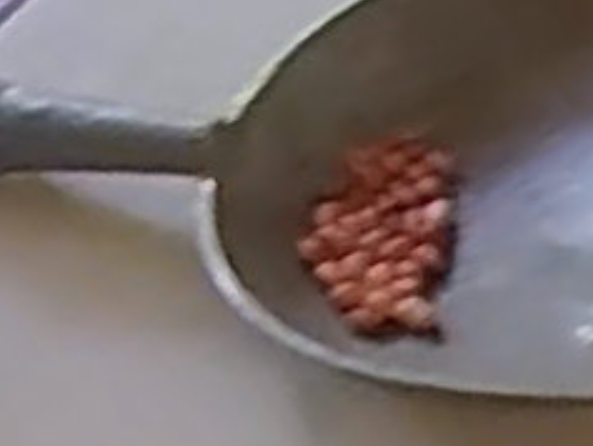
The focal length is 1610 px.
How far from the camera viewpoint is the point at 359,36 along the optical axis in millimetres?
560

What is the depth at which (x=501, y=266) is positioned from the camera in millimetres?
525

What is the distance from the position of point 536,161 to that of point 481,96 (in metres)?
0.03

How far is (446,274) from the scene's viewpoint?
0.53 metres

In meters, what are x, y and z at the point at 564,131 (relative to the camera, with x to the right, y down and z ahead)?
(0.092, -0.031, 0.546)

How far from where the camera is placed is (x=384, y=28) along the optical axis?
1.839ft

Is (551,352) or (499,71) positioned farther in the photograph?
(499,71)

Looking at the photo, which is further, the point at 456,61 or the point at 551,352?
the point at 456,61

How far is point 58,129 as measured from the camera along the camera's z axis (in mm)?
545

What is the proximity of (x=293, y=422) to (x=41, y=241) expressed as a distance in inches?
4.34

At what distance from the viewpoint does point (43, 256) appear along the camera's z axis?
54.3 cm

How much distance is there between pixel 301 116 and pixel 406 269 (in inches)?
2.78

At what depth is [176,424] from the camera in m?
0.51

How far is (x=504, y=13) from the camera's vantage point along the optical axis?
55.5 cm

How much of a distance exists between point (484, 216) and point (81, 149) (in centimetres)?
13.8

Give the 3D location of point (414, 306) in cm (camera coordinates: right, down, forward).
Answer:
(3.8, 2.7, 51.8)

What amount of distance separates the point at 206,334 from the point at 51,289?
58 mm

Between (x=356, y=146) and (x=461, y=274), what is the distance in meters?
0.06

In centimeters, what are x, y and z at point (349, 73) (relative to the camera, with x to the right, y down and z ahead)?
(1.8, -5.2, 56.0)

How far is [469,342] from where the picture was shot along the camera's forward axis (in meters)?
0.51
